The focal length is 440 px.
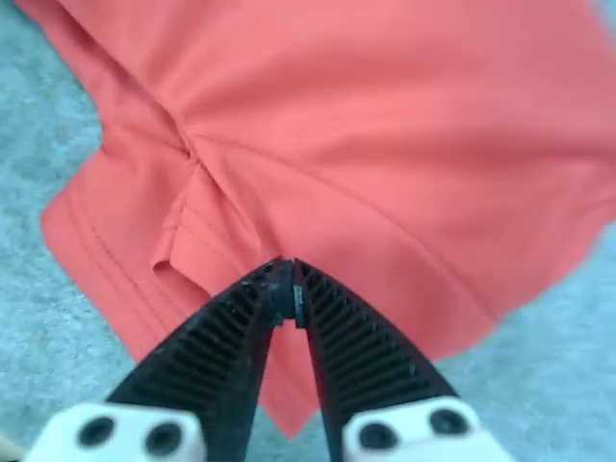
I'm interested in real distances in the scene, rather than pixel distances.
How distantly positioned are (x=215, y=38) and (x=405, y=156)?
7.6 centimetres

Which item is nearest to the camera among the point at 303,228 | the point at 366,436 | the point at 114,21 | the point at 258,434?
the point at 366,436

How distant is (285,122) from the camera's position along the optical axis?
151 millimetres

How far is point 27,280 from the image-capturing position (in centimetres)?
15.3

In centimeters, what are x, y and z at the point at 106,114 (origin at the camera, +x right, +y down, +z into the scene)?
(-6.3, -3.5, 14.0)

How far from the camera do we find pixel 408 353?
3.67 inches

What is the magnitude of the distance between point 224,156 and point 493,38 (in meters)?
0.105

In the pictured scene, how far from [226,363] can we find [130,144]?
3.35 inches

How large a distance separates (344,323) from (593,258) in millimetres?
157

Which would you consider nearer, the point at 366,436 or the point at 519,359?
the point at 366,436

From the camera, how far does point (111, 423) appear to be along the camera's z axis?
0.248ft

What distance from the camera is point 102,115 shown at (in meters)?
0.140

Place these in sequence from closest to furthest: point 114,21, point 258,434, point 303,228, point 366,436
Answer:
point 366,436, point 114,21, point 303,228, point 258,434

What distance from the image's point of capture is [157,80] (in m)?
0.137

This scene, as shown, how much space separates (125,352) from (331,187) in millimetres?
101

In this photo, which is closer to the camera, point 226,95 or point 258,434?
point 226,95

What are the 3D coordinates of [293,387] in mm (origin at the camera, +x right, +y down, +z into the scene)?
(-4, 69, 186)

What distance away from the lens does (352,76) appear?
151 millimetres

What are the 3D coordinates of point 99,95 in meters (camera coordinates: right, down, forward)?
(-0.064, -0.041, 0.138)

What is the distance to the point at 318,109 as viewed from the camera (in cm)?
15.2

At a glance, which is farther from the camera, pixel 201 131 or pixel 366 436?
pixel 201 131

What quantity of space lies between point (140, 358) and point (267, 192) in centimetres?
8.0

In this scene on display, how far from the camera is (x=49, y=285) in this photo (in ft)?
0.508
